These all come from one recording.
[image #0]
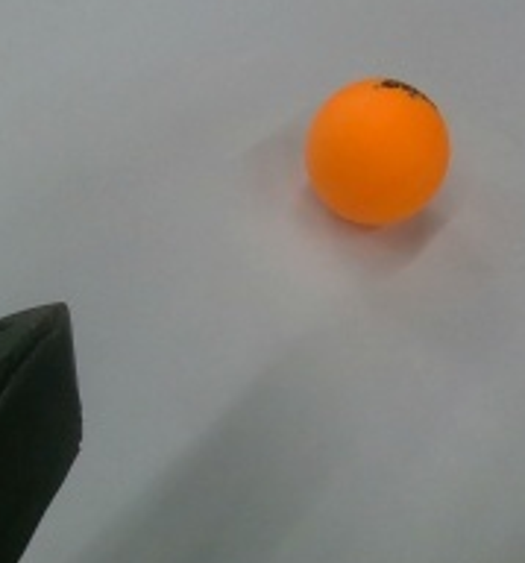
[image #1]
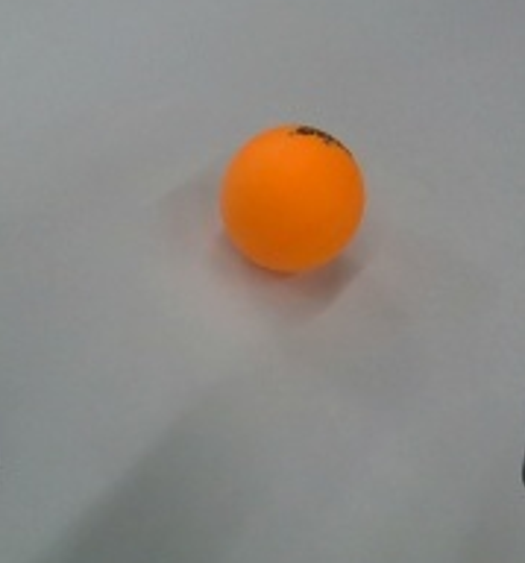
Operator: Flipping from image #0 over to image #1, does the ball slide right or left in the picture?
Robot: Left
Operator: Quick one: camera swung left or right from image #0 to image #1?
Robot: Right
